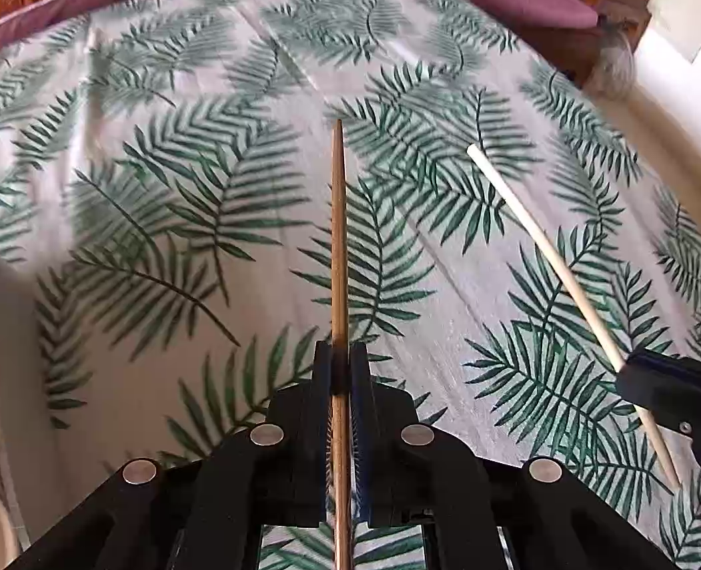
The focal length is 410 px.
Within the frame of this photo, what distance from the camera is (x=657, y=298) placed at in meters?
0.252

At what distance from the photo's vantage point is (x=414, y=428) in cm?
8.4

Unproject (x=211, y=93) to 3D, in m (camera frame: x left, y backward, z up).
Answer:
(0.115, -0.299, 0.157)

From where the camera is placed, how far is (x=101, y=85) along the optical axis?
0.298 m

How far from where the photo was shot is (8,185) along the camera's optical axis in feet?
0.775

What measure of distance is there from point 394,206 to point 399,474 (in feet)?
0.677

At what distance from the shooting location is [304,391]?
0.099m

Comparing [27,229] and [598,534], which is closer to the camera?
[598,534]

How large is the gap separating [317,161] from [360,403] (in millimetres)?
215

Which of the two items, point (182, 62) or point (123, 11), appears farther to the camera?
point (123, 11)

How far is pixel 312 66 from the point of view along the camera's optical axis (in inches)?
13.03

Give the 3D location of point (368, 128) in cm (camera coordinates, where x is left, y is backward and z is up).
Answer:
(-1.4, -29.5, 11.8)

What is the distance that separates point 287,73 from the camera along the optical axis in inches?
12.63

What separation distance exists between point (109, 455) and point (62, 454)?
30mm

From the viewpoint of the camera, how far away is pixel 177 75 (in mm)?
310

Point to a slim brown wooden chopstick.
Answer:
(339, 233)

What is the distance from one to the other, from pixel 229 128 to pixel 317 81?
0.305 feet

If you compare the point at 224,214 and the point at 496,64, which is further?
the point at 496,64
